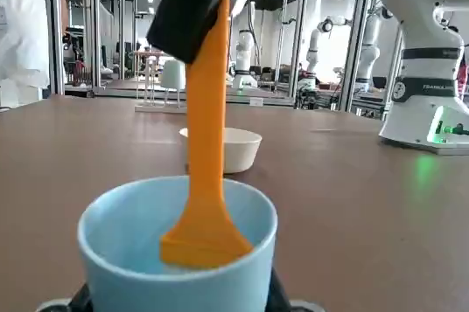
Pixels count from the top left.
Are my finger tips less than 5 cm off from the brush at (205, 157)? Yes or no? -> no
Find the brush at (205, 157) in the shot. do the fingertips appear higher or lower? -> lower
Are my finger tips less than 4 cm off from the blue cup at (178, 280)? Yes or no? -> no
